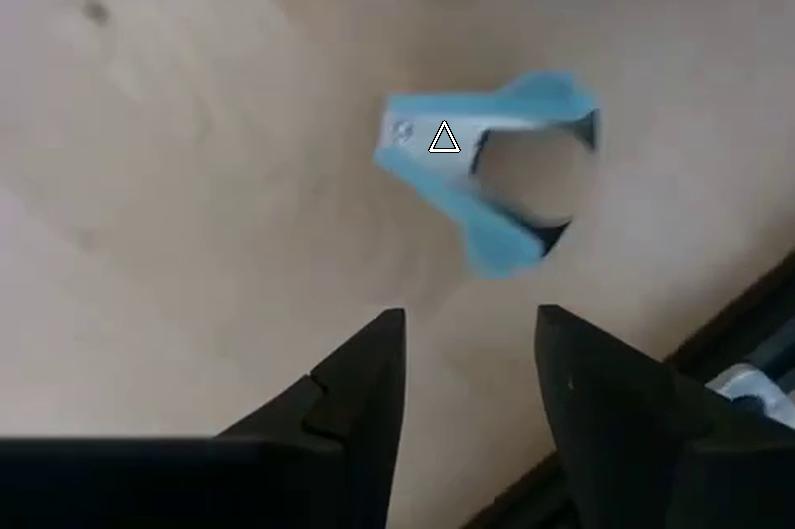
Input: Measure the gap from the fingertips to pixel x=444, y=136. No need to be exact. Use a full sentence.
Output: Pixel x=444, y=136 sits 5 cm from the gripper's fingertips.
